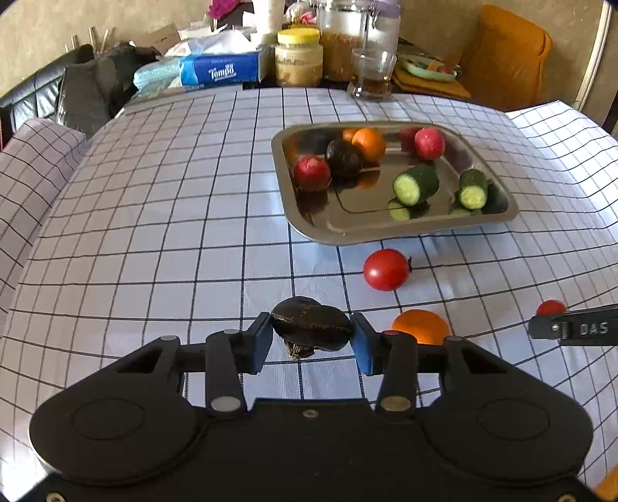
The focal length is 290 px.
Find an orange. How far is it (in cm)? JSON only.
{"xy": [367, 138], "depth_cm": 30.8}
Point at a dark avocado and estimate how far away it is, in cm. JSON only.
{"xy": [344, 157], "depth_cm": 29.8}
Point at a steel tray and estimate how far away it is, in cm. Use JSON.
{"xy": [348, 213], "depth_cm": 28.2}
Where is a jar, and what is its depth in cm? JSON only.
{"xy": [299, 51], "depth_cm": 41.0}
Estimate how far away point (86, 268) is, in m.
0.230
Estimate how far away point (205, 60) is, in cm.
41.9
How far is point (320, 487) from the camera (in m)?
0.037
